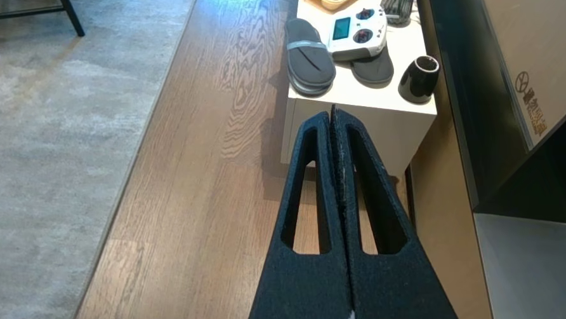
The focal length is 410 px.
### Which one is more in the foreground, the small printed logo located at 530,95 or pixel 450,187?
Going with the small printed logo located at 530,95.

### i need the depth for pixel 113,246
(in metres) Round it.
Close to 1.19 m.

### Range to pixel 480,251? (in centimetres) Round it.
Estimated at 85 cm.

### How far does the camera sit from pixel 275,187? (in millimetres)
Its depth is about 1356 mm.

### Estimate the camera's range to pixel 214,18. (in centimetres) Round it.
179 cm.

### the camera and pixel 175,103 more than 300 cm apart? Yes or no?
no

